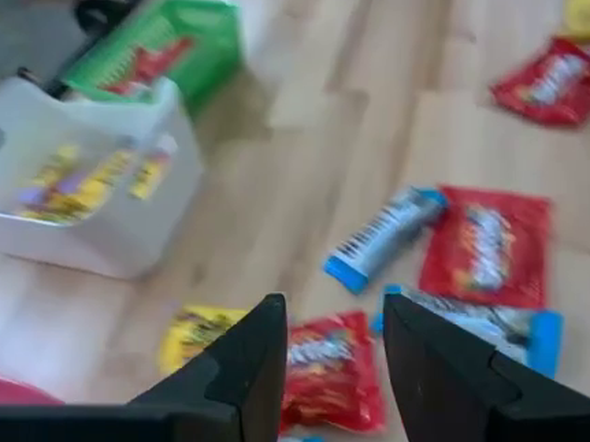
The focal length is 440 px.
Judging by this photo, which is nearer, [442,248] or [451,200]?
[442,248]

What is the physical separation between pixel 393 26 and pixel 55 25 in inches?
127.50

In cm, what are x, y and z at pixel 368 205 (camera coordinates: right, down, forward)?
(5.3, -1.1, 31.8)

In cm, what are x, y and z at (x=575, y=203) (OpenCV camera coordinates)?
(17.8, -1.1, 27.9)

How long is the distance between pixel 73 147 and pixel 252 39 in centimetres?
22.5

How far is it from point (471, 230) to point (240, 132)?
0.222 m

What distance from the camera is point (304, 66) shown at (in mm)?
441

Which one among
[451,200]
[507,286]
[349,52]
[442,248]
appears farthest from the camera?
[349,52]

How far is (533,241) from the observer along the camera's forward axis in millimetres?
265

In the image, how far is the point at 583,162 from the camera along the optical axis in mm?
296

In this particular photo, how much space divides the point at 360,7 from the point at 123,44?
0.252m

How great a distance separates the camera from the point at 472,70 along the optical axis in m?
0.378

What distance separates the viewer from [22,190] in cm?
38.5

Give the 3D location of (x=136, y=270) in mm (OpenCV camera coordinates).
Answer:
(-115, 36, 320)

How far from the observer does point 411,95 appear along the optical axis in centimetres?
37.8

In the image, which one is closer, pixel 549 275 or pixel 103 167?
pixel 549 275

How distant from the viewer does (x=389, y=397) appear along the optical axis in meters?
0.237

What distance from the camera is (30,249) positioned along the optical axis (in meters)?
0.336

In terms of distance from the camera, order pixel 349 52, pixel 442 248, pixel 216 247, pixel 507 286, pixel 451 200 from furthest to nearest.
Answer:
1. pixel 349 52
2. pixel 216 247
3. pixel 451 200
4. pixel 442 248
5. pixel 507 286

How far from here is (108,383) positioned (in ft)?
0.929

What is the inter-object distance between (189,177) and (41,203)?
0.122 m

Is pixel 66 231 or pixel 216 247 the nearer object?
pixel 66 231

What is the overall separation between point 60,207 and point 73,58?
0.896 ft
